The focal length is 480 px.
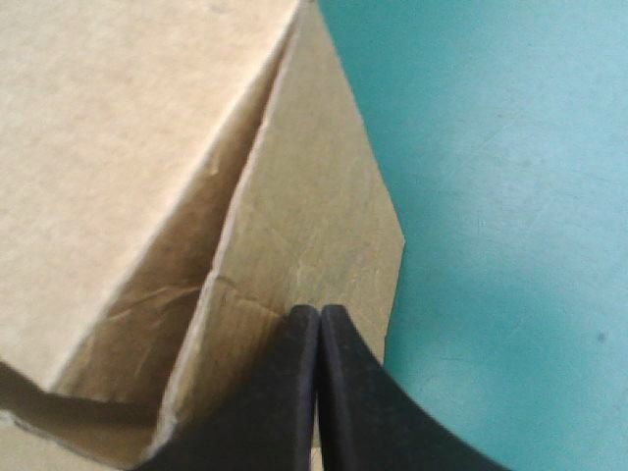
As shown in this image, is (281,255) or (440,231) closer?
(281,255)

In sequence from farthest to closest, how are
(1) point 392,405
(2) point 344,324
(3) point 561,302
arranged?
(3) point 561,302
(2) point 344,324
(1) point 392,405

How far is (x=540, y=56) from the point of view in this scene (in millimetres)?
248

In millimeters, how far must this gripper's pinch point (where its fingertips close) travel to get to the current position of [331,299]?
31

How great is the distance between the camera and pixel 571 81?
0.792 ft

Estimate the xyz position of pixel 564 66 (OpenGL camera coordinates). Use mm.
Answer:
(125, 73, -243)

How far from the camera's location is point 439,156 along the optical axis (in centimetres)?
26.2

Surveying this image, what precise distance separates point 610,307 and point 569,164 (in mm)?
70

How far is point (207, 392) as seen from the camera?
91 mm

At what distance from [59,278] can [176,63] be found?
4.6 cm

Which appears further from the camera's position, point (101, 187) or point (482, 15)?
point (482, 15)

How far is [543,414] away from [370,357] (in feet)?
0.61

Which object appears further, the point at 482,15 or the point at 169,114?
the point at 482,15

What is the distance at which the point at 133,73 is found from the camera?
0.320 feet

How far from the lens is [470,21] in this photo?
0.856ft

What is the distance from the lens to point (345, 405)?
0.08 metres

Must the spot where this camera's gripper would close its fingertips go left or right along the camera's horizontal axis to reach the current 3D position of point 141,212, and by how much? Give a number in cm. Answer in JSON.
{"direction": "left", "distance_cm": 3.2}

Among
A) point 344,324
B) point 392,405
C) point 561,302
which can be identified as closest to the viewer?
point 392,405

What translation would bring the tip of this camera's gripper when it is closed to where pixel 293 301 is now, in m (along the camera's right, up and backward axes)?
(-0.006, 0.010, -0.001)

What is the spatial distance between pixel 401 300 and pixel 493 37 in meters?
0.15

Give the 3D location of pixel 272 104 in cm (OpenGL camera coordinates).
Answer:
(-0.8, 2.1, -9.6)

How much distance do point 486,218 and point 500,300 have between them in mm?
42

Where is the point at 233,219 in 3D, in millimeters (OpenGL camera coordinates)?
(-15, -1, -90)

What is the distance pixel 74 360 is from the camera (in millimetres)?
80

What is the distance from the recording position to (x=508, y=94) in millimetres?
252

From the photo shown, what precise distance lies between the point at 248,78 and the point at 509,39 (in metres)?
0.21

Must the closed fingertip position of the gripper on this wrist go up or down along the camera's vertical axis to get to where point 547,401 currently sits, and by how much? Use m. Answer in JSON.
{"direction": "down", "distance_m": 0.058}
